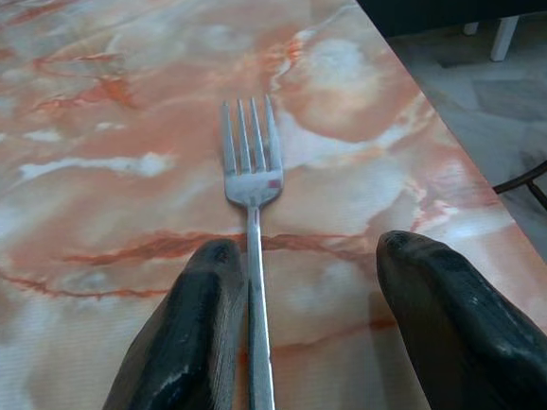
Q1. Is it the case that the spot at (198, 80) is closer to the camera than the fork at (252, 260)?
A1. no

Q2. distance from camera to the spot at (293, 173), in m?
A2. 0.156 metres

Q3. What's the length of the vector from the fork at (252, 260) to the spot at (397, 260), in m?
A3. 0.048 metres

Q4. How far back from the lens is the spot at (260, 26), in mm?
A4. 264 millimetres

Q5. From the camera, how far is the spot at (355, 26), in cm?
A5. 24.7 centimetres

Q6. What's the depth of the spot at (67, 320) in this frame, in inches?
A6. 4.9 inches

